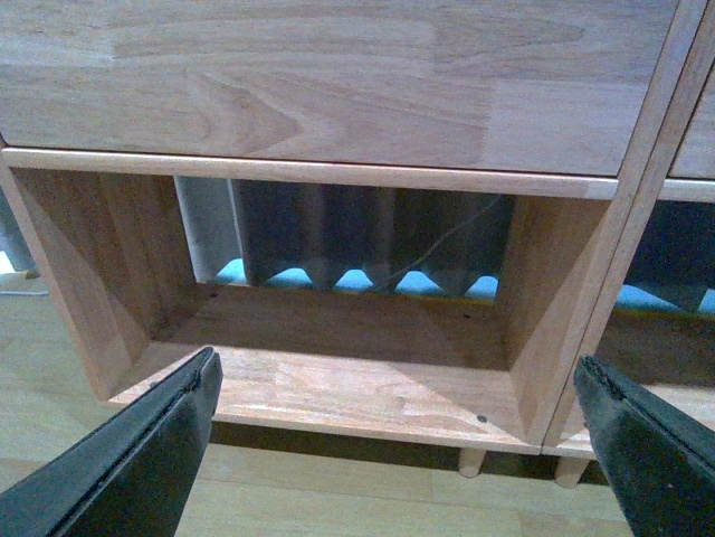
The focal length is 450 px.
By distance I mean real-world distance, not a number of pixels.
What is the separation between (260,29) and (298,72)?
4.1cm

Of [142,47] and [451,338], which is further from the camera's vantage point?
[451,338]

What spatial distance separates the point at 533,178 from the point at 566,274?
13.5 cm

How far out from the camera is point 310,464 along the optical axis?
0.655 meters

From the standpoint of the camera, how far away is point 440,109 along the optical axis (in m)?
0.358

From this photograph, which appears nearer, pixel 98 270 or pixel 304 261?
pixel 98 270

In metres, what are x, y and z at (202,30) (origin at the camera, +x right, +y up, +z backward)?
(-0.121, 0.191, -0.347)

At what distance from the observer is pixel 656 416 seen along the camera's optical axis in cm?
7.8

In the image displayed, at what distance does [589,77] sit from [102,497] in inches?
15.60

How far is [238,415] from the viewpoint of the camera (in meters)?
0.596

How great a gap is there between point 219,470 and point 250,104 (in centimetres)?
51.9

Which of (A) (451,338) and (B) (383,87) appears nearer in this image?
(B) (383,87)

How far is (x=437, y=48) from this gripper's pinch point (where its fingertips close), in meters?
0.303

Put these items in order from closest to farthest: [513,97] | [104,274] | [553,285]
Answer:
1. [513,97]
2. [553,285]
3. [104,274]

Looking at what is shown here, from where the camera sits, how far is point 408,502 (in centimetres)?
60.8

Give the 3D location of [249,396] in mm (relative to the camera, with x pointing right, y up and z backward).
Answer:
(-147, -168, -613)

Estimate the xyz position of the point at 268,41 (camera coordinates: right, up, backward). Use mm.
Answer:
(-68, 181, -345)

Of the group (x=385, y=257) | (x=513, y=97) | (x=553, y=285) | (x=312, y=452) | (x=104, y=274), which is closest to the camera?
(x=513, y=97)

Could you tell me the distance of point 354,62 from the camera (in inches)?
13.55

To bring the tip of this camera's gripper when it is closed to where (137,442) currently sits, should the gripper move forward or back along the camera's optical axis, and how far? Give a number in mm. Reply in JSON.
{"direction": "back", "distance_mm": 31}

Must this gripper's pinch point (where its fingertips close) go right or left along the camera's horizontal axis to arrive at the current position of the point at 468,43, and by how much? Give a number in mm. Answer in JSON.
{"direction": "right", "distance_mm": 75}

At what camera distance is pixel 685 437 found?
7.3 centimetres

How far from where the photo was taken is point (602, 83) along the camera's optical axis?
341mm

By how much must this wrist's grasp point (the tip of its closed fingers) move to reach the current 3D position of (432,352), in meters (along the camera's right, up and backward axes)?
(0.110, -0.100, -0.590)

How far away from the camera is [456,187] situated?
14.54 inches

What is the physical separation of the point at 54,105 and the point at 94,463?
17.56 inches

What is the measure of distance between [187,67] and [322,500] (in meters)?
0.548
